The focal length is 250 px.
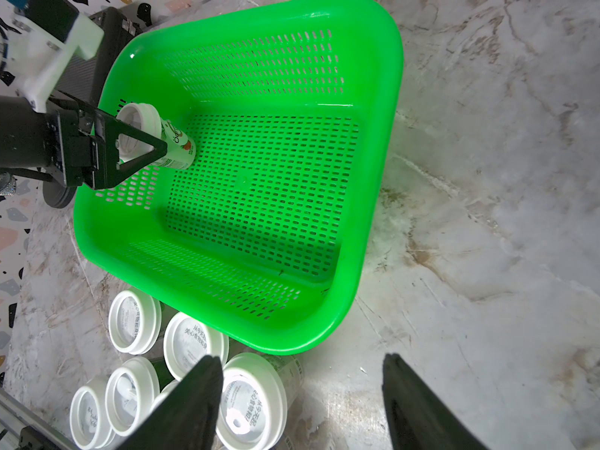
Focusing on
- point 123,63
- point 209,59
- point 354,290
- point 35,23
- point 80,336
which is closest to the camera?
point 354,290

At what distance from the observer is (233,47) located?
0.863ft

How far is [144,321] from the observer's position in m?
0.278

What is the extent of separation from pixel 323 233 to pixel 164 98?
300mm

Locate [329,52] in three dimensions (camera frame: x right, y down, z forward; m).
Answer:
(0.027, -0.149, 0.233)

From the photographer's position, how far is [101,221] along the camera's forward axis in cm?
33.3

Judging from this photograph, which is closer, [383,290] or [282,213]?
[383,290]

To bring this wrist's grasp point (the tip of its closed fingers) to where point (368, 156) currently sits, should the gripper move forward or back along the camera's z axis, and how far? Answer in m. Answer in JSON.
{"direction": "forward", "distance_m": 0.084}

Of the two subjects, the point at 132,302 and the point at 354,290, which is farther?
the point at 132,302

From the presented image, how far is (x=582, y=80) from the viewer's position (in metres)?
0.203

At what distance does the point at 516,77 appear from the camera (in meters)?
0.222

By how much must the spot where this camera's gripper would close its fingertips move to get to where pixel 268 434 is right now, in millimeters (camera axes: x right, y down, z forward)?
(-26, 104, 105)

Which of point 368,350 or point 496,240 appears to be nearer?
point 496,240

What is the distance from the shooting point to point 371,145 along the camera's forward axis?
180 millimetres

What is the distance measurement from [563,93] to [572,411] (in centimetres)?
23.2

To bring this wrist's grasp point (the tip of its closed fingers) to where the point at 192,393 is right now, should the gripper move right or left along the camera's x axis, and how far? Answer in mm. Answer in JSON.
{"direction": "left", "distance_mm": 33}

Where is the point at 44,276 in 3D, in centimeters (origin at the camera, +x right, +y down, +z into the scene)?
(-54.7, 10.3, 54.4)

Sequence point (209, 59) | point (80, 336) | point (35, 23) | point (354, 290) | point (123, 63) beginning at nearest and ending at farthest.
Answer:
point (354, 290) → point (35, 23) → point (209, 59) → point (123, 63) → point (80, 336)

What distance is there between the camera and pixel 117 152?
0.804ft

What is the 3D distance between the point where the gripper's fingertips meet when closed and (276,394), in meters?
0.139

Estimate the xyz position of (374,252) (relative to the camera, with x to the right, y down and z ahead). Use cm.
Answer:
(7.6, 2.6, 25.7)

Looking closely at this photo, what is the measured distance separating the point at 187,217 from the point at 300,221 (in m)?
0.184

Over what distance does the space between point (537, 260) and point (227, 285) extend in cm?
27.4

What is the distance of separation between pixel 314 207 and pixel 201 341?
0.572ft

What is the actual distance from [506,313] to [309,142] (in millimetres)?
242

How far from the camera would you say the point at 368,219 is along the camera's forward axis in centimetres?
17.8

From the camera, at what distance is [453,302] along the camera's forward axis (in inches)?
8.77
